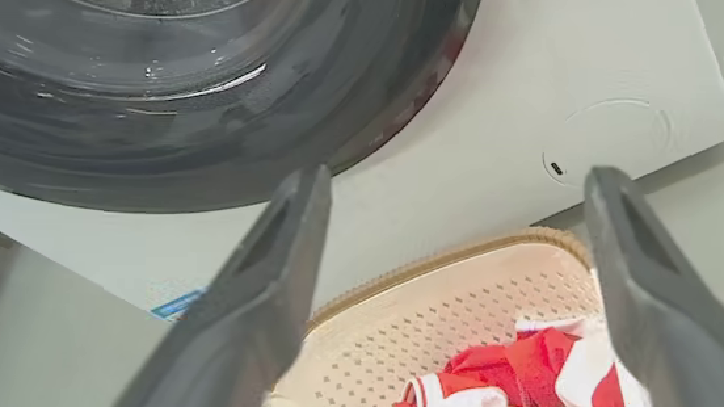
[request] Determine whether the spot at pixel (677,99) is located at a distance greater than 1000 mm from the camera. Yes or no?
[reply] No
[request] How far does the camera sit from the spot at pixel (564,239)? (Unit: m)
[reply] 0.41 m
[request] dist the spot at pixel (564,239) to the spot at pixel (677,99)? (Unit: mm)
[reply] 174 mm
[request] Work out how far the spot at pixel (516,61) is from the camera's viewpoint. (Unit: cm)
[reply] 46 cm
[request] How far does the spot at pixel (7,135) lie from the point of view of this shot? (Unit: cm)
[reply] 53 cm
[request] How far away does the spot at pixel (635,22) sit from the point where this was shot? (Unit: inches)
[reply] 17 in
